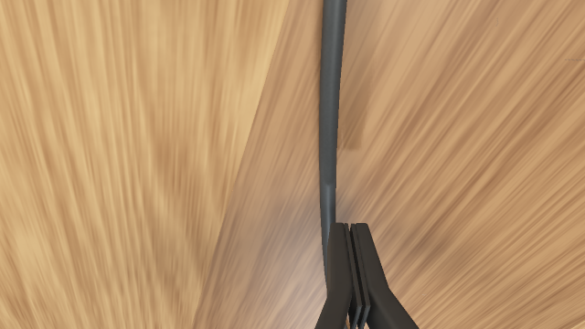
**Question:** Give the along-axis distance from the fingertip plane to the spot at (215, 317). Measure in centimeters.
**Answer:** 1.7 centimeters

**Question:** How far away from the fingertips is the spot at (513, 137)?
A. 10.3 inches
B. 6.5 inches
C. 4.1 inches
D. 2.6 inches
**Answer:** D.

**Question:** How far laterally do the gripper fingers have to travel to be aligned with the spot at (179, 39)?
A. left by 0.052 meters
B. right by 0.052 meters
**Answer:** A.

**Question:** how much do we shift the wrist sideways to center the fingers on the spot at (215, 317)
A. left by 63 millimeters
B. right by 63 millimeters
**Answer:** A.

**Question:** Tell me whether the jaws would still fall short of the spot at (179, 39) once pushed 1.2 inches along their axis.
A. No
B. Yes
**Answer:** A.

